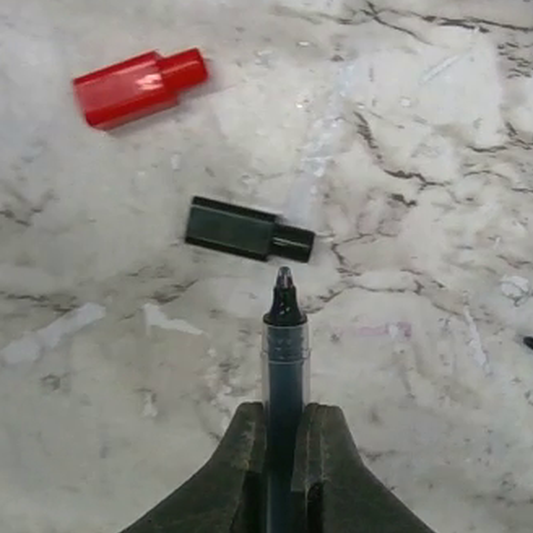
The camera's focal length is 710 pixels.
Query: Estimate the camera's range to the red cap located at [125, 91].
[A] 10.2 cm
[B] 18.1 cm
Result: B
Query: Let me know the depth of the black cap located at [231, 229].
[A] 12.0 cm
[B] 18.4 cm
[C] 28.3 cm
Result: B
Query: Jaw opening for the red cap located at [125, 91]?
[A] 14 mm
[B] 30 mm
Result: A
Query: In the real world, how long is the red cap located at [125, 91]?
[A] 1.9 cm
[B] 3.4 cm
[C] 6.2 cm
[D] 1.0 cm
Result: B
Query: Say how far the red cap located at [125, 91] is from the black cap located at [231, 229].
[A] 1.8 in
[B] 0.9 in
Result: A
